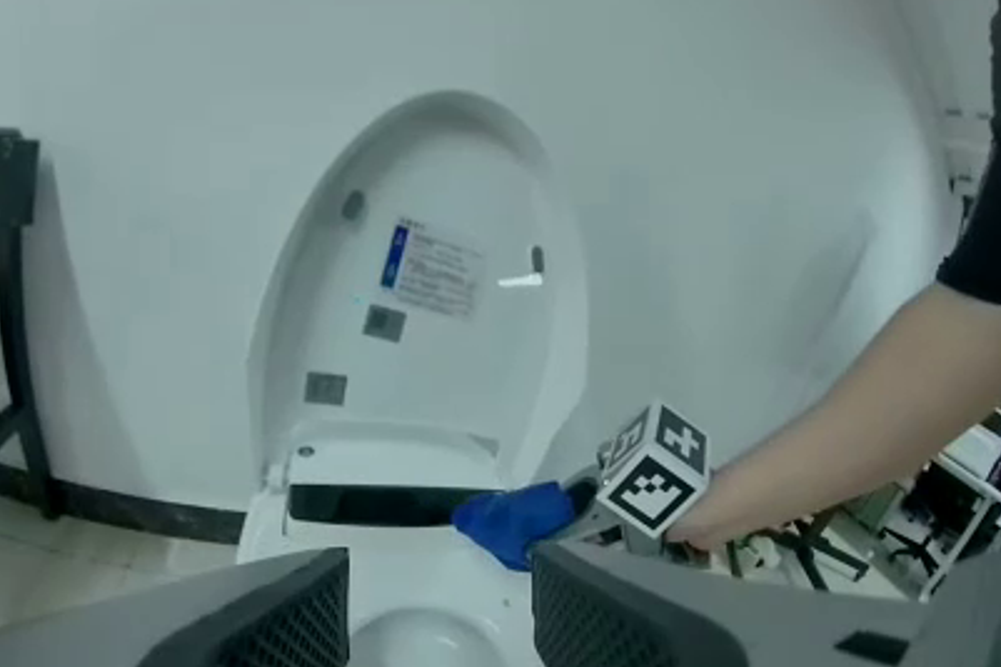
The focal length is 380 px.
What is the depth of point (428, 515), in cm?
46.3
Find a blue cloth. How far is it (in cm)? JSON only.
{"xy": [502, 523], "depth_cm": 36.5}
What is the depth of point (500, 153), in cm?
47.4
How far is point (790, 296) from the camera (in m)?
0.883
